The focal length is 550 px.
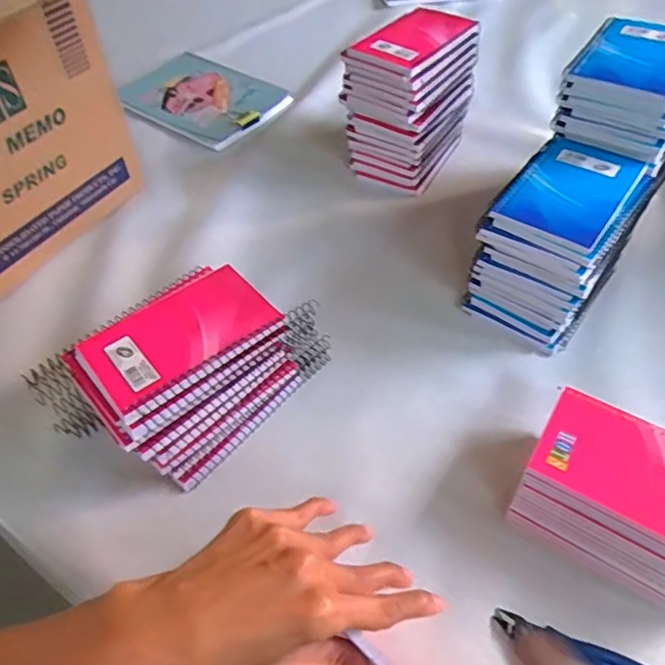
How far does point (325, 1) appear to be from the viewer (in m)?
0.98

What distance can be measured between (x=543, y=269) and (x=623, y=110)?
158 millimetres

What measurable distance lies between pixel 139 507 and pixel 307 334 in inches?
7.25

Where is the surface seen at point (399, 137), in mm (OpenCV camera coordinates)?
(73, -212, 603)

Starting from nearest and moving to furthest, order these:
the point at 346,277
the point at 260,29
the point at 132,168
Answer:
1. the point at 346,277
2. the point at 132,168
3. the point at 260,29

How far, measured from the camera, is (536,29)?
36.08 inches

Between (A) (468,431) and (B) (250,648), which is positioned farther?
(A) (468,431)

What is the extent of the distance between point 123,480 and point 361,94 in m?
0.46

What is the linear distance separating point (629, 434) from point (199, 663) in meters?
0.31

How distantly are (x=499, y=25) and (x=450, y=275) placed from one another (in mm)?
605

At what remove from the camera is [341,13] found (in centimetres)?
97.9

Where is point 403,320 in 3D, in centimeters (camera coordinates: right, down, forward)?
(6.7, -1.1, 52.2)

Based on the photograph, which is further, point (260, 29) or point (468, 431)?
point (260, 29)

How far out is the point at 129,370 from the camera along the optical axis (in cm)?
38.2

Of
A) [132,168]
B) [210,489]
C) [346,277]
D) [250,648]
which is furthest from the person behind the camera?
[132,168]

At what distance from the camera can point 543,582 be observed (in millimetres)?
370

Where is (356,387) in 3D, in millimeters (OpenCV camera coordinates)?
(21, 47, 469)

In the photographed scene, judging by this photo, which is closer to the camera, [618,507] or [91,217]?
[618,507]

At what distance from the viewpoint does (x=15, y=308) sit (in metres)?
0.55

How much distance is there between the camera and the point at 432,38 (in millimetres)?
573

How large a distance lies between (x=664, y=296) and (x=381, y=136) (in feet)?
1.09

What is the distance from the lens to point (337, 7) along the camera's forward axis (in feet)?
3.22

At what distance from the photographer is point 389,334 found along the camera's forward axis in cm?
51.1
